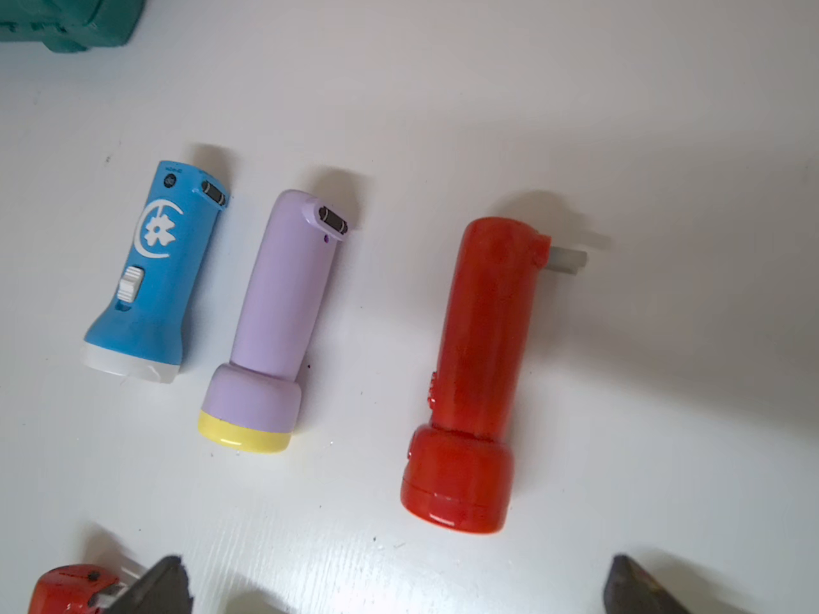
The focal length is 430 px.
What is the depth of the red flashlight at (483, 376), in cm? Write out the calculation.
Real span ≈ 12.2 cm
Edge pixels: (438, 524), (530, 227)
Span in the image = √((530 − 438)² + (524 − 227)²) = 311 px
Distance from the camera = focal length × real span / span in the image = 430 × 12.2 / 311 = 16.9 cm
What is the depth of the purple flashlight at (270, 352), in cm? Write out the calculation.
Real span ≈ 12.0 cm
Edge pixels: (236, 448), (324, 202)
Span in the image = √((324 − 236)² + (448 − 202)²) = 261 px
Distance from the camera = focal length × real span / span in the image = 430 × 12.0 / 261 = 19.8 cm
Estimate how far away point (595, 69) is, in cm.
20.9
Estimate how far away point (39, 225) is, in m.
0.314
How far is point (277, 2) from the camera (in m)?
0.271
